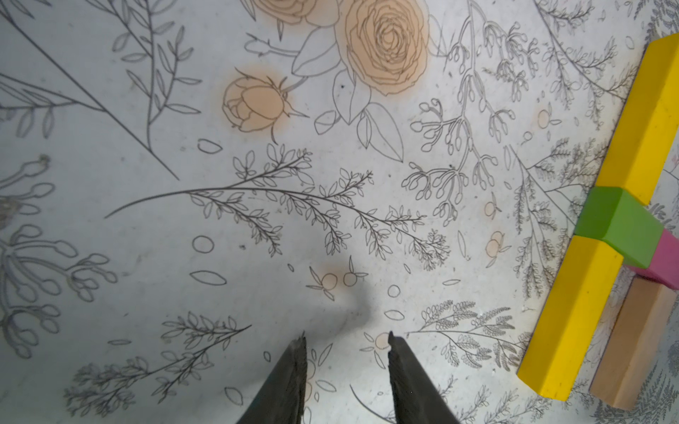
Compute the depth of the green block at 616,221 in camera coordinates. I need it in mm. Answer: 136 millimeters
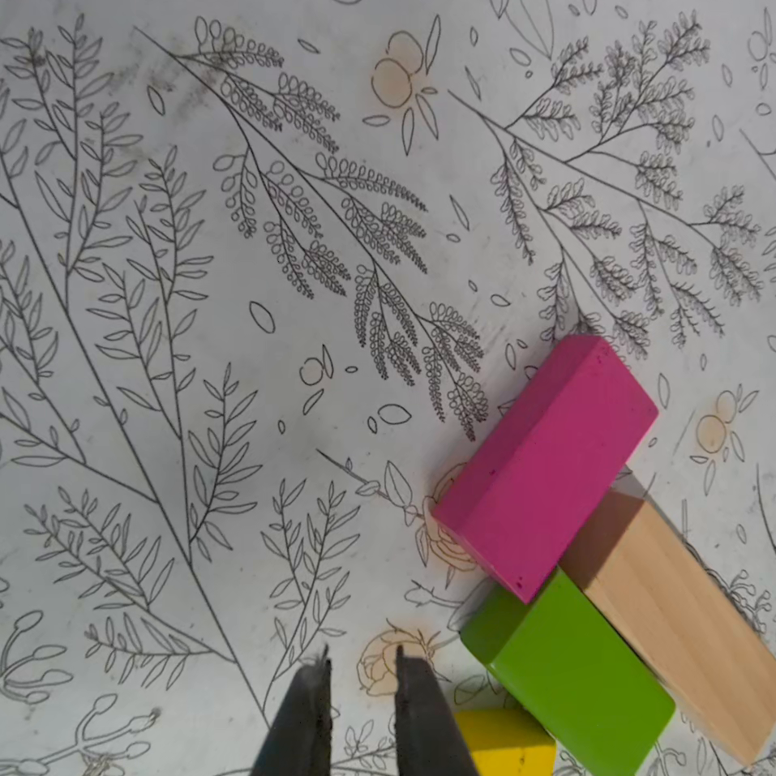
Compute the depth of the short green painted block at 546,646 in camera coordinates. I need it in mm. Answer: 140 millimeters
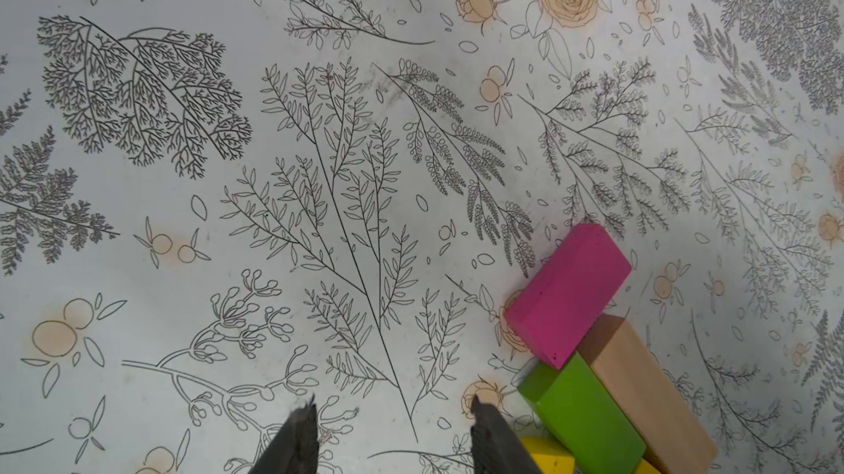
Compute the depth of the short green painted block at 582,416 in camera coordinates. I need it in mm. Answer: 167 millimeters
